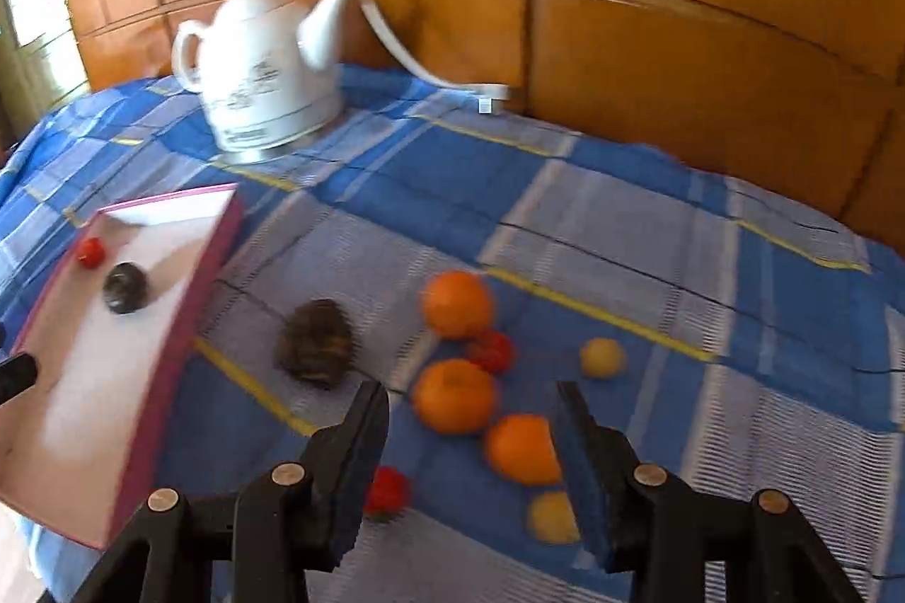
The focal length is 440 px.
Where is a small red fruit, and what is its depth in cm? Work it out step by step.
Position in the image: (490, 350)
Edges: (474, 339), (512, 362)
Span in the image = sqrt((512 - 474)**2 + (362 - 339)**2) = 44 px
True span ~ 2.5 cm
Distance from the camera = focal length * true span / span in the image = 440 * 2.5 / 44 = 25.0 cm
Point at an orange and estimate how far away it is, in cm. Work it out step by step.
Position in the image: (454, 395)
Edges: (412, 396), (497, 396)
Span in the image = 497 - 412 = 85 px
True span ~ 4.3 cm
Distance from the camera = focal length * true span / span in the image = 440 * 4.3 / 85 = 22.3 cm
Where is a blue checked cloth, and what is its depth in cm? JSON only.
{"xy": [796, 360], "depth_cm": 23.7}
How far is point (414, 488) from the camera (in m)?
0.198
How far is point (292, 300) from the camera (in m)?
0.276
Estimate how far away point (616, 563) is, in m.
0.063
